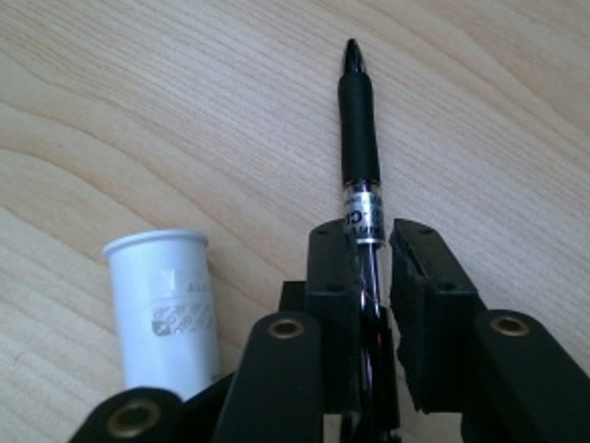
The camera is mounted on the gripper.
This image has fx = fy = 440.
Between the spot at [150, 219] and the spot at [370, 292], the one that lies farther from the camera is the spot at [150, 219].
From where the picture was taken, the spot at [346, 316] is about 74 millimeters away.
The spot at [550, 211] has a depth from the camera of 135 millimeters.
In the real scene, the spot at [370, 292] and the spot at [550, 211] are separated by 78 millimeters, point to point.
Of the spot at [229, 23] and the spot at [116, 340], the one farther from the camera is the spot at [229, 23].
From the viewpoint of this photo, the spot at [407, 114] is 147 millimeters away.
